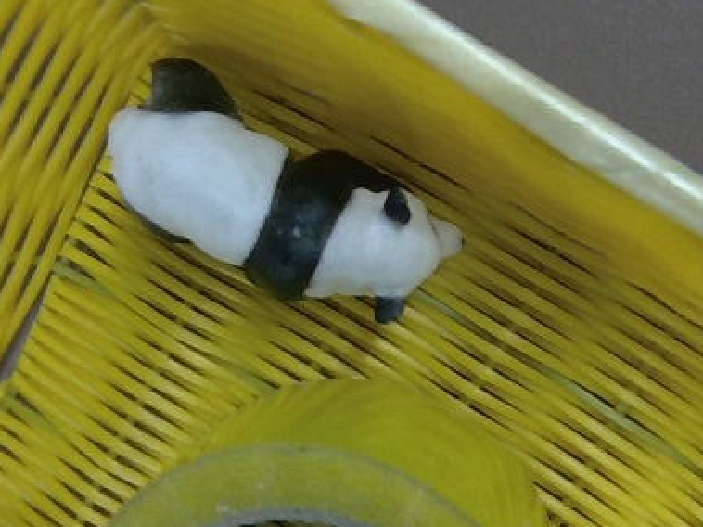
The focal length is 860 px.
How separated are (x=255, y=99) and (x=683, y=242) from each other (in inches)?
4.56

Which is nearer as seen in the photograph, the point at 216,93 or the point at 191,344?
the point at 216,93

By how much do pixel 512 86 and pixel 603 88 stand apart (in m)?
0.07

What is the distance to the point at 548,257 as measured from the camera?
8.28 inches

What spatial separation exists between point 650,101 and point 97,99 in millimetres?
138

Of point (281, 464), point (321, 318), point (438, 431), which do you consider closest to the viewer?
point (281, 464)

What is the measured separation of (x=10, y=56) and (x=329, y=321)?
9.8 cm

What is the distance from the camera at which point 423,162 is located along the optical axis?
0.698 feet

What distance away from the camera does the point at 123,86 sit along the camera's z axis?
22.4 cm

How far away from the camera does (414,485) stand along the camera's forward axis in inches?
6.87

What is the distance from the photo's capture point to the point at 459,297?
21.9 centimetres

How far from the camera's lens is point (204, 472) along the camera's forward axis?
184 mm

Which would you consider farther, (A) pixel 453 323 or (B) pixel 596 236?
(A) pixel 453 323

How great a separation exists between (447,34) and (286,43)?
0.05 meters

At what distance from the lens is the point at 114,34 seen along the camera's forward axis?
0.21 metres

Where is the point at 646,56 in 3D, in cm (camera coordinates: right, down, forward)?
(7.3, -5.1, 20.7)

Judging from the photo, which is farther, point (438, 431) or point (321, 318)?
point (321, 318)

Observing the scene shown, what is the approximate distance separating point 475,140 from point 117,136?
7.8cm

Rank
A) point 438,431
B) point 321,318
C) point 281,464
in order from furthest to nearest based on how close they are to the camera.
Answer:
1. point 321,318
2. point 438,431
3. point 281,464

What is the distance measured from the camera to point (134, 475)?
242 mm

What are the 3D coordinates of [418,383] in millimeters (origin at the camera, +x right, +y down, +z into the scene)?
(17, 31, 223)

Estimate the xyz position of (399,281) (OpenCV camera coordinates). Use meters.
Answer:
(0.011, 0.004, 0.188)

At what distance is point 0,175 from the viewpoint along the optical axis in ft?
0.70
